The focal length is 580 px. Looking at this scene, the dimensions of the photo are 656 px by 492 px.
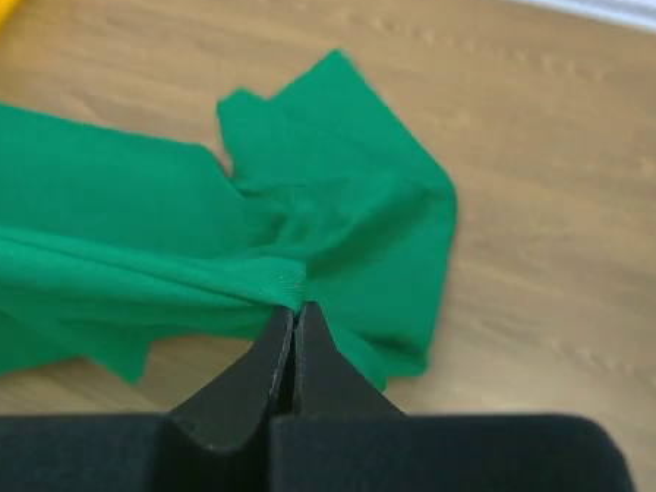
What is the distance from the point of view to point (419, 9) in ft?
1.800

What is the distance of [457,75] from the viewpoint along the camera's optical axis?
516 mm

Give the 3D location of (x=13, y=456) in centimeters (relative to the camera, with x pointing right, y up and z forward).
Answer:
(-1.8, -1.2, 3.3)

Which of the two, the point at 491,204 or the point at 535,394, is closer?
the point at 535,394

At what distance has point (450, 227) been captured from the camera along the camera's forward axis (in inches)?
18.20

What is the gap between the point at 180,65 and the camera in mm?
568

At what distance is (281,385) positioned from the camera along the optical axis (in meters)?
0.097

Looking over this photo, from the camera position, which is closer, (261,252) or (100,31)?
(261,252)

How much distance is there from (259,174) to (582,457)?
0.474 metres

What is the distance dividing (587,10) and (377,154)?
0.238 metres

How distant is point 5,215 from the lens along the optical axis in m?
0.504

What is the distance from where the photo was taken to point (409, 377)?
16.92 inches

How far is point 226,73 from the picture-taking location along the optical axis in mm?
555

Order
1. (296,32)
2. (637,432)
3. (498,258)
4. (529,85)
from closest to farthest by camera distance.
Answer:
1. (637,432)
2. (498,258)
3. (529,85)
4. (296,32)

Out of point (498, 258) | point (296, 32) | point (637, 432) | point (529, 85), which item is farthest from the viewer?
point (296, 32)

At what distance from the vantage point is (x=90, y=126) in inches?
21.21

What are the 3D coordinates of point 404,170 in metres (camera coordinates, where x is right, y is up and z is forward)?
(0.064, 0.063, 0.481)

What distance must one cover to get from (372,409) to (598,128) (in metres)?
0.469

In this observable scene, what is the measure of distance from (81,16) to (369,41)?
0.317 metres

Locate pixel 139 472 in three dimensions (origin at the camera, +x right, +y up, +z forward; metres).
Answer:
(-0.011, -0.013, 0.034)

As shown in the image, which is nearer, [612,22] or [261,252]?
[261,252]

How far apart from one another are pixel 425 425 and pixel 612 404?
42.9 cm

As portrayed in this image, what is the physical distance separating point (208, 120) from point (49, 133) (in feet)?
0.491
